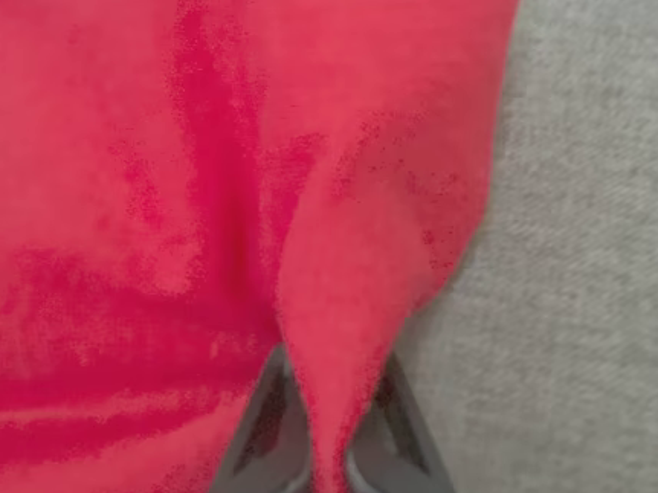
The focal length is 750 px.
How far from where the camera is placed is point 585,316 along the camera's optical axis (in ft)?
0.332

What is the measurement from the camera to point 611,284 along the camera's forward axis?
103mm

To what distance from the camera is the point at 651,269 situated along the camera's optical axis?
103mm

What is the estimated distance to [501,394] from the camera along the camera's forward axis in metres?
0.097

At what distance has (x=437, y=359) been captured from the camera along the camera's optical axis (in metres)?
0.102

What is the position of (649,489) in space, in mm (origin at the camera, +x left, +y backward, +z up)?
(-39, -87, -29)

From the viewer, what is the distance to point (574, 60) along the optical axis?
0.422ft

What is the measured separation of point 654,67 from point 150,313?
8.9 cm

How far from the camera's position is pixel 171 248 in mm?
109

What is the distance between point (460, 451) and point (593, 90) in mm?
65

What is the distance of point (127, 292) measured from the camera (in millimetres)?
106

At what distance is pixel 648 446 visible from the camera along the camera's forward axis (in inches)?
3.53

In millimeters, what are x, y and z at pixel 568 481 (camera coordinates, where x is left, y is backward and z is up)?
(-30, -89, -29)

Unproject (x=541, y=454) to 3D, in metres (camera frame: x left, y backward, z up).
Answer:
(-0.027, -0.092, -0.026)

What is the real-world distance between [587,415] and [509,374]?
0.45 inches
